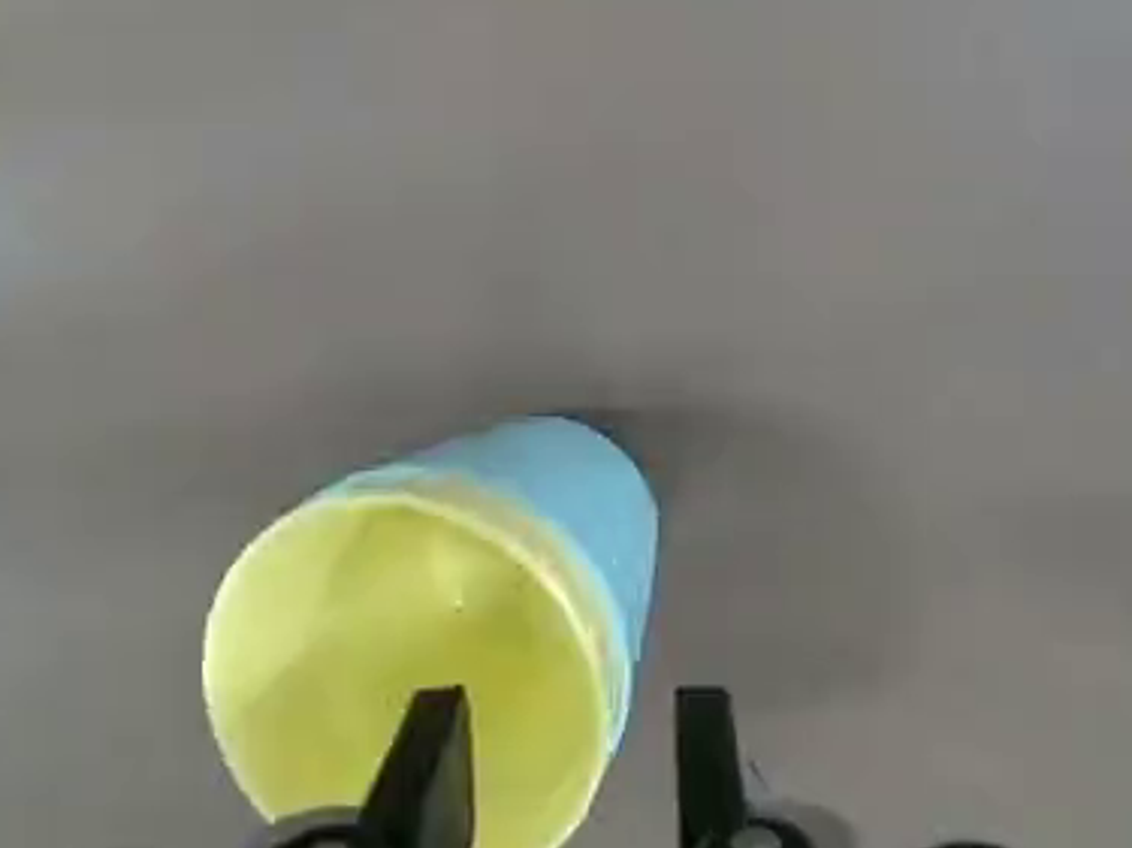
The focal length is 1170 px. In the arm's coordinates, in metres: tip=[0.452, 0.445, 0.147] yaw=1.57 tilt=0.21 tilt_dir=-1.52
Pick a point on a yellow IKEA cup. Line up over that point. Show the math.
Yellow IKEA cup: at (472, 608)
Going straight down, the gripper lands at: (728, 474)
Error right in the picture ~ -0.040 m
Error up in the picture ~ -0.010 m
Picture right, in the arm's axes = (cos(yaw), sin(yaw)) = (cos(1.57), sin(1.57)) = (0.001, 1.000)
Picture up, in the arm's axes = (-sin(yaw), cos(yaw)) = (-1.000, 0.001)
Move = error right * picture right + error up * picture up = -0.040 * (0.001, 1.000) + (-0.010) * (-1.000, 0.001) = (0.010, -0.040) m
Target = tip + move = (0.452, 0.445) + (0.010, -0.040) = (0.462, 0.405) m
Length of the move = sqrt(0.010**2 + (-0.040)**2) = 0.041 m
Lined up to begin with (within 0.02 m)? 0.041 >= 0.02, so no
